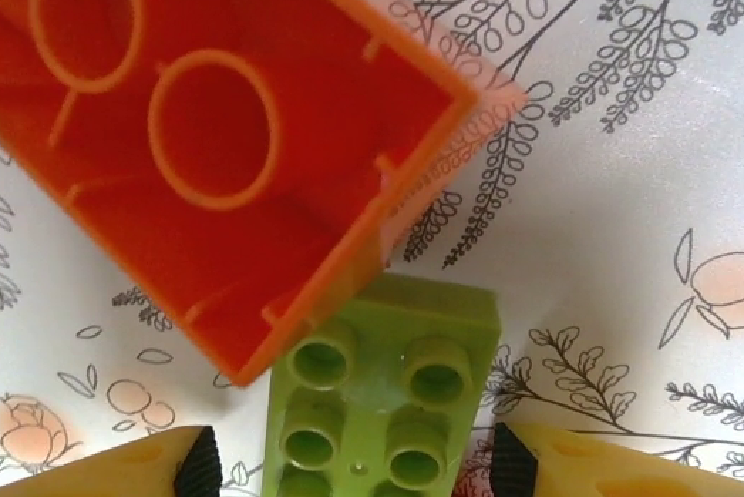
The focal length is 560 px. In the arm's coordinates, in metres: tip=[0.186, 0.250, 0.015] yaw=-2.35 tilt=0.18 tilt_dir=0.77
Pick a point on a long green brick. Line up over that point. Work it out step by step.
Long green brick: pixel (376, 395)
Going straight down, the gripper lands at: (356, 449)
Gap right in the picture ≈ 0.004 m
Gap up in the picture ≈ 0.016 m
Picture right, in the arm's axes = (cos(yaw), sin(yaw)) = (cos(-2.35), sin(-2.35)) = (-0.703, -0.711)
Picture up, in the arm's axes = (-sin(yaw), cos(yaw)) = (0.711, -0.703)
Move = gap right * picture right + gap up * picture up = 0.004 * (-0.703, -0.711) + 0.016 * (0.711, -0.703) = (0.009, -0.014) m
New position = tip + move = (0.186, 0.250) + (0.009, -0.014) = (0.195, 0.236) m
Distance to move = sqrt(0.009^2 + (-0.014)^2) = 0.017 m
Lined up to begin with (within 0.02 m)? 0.017 < 0.02, so yes
